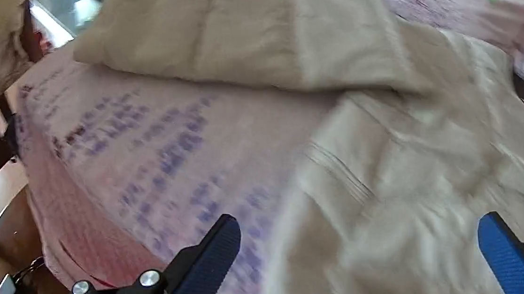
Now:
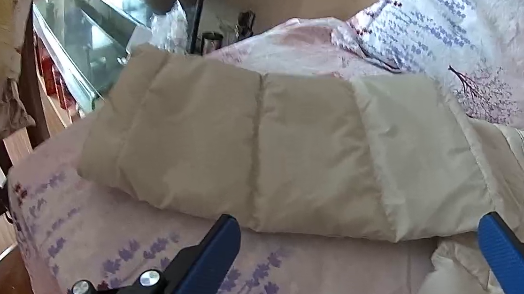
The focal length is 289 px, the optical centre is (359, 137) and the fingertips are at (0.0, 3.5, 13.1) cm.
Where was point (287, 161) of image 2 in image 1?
[223, 34]
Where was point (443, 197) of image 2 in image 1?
[348, 54]
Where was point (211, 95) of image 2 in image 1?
out of view
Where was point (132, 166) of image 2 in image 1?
[112, 45]
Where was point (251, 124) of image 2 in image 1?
[200, 16]
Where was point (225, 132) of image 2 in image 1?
[179, 20]
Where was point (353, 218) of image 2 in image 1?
[268, 67]
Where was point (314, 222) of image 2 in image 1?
[237, 70]
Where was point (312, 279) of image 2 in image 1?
[233, 114]
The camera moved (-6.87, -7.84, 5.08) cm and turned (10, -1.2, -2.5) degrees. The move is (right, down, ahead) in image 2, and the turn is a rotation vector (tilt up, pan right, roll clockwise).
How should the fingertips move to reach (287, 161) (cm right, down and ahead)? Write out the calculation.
Match in image 1: (223, 34)
Lens distortion: too large to triangulate
Estimated depth ≈ 20.9 cm
Right of the camera ≈ -5.4 cm
Down from the camera ≈ 1.8 cm
Offset = (right, down, depth) − fingertips = (-5.4, 1.8, 20.9) − (0.0, 3.5, 13.1) = (-5.4, -1.7, 7.8) cm
Between the fingers? no
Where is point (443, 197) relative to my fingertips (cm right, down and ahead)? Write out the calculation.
Match in image 1: (348, 54)
Lens distortion: small
Without the rotation = (348, 54) rotated by (-10, 1.2, 2.5) degrees = (357, 106)
Shift in y = 106 − 197 = -91 px
Pixels from centre = 106 − 137 = -31 px
Depth = (focal length × move down − pixels from centre × move ahead) / shift = (289 × (-7.84) − (-31) × 5.08) / (-91) = (-2265.76 − (-157.48)) / (-91) = -2108.28 / (-91) = 23.2 cm
Right of the camera ≈ 7.0 cm
Down from the camera ≈ 5.1 cm
Offset = (right, down, depth) − fingertips = (7.0, 5.1, 23.2) − (0.0, 3.5, 13.1) = (7.0, 1.6, 10.1) cm
Between the fingers? no
